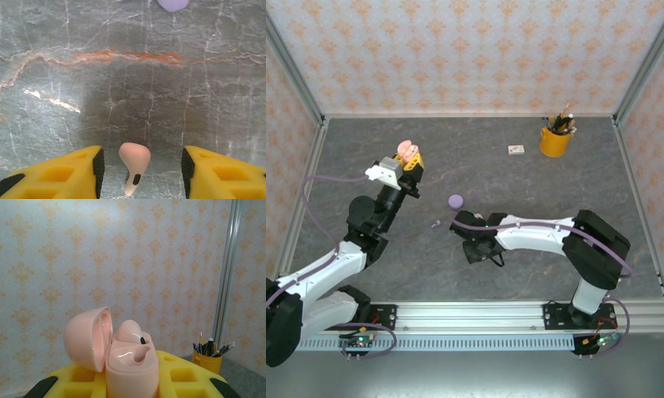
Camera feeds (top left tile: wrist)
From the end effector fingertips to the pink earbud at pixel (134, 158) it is 0.005 m.
